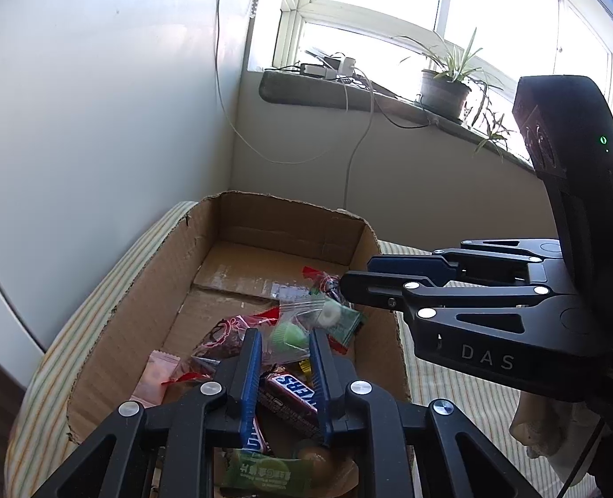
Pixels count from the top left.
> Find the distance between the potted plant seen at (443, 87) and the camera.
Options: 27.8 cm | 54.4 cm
54.4 cm
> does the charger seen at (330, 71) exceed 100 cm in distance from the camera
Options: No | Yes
No
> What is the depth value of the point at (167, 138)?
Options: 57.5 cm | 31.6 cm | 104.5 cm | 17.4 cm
31.6 cm
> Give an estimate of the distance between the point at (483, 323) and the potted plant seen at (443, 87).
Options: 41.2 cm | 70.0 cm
70.0 cm
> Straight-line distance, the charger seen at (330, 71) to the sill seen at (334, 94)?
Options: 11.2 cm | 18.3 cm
11.2 cm
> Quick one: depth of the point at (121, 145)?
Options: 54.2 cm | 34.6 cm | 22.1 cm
22.1 cm
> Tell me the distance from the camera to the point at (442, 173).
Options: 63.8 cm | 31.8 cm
63.8 cm
